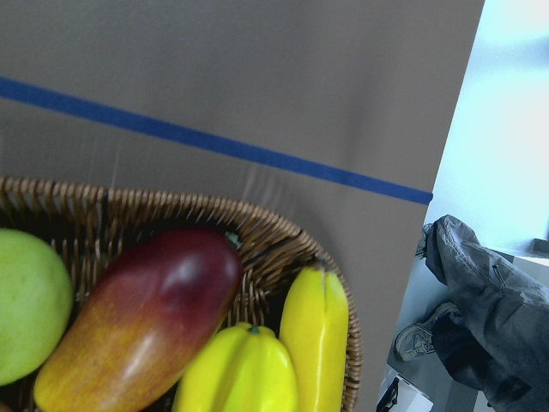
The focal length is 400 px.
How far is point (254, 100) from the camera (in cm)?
25.4
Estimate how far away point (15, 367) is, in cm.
17.1
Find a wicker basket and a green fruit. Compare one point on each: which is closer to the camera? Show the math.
Wicker basket: pixel (90, 222), depth ≈ 21.0 cm
Green fruit: pixel (35, 282), depth ≈ 17.7 cm
Comparison: 17.7 < 21.0
Closer to the camera: green fruit
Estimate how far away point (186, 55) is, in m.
0.237
